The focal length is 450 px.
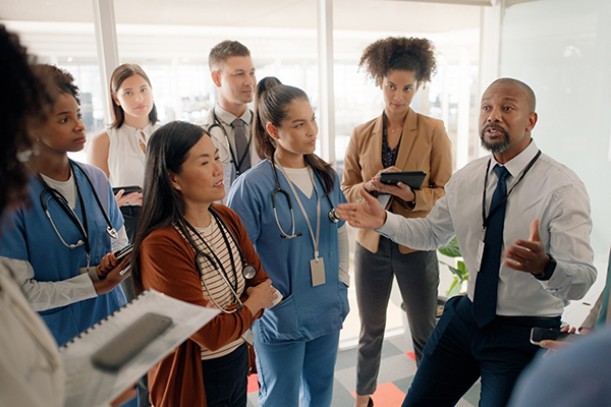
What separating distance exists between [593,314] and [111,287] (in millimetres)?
1878

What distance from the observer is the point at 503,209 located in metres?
1.80

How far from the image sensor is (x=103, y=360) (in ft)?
2.80

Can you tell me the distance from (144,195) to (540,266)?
142 centimetres

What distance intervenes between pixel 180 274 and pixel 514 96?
5.01 ft

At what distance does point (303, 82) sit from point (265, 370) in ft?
7.23

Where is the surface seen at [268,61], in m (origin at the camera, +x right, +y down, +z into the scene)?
(-0.28, -1.06, 3.32)

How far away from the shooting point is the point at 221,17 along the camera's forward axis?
3.12 metres

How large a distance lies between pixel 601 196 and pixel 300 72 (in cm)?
242

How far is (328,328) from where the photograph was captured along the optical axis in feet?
6.68

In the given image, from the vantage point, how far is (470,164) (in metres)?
2.08

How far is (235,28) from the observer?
10.4ft

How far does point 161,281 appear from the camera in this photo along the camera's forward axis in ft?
4.71

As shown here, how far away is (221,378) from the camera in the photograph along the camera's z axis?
1.60 meters

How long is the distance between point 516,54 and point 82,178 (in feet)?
11.5

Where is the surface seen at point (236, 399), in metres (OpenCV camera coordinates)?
(-0.26, 0.73, 1.67)

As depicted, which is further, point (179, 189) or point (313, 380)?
point (313, 380)

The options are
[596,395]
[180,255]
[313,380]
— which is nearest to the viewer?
[596,395]

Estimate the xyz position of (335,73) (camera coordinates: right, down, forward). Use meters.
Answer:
(0.23, -1.00, 3.44)

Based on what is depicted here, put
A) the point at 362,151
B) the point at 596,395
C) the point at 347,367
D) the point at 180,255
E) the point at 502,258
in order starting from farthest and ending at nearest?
the point at 347,367, the point at 362,151, the point at 502,258, the point at 180,255, the point at 596,395

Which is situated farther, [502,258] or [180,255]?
[502,258]

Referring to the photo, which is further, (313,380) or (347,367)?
(347,367)

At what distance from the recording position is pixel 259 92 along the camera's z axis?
2324mm
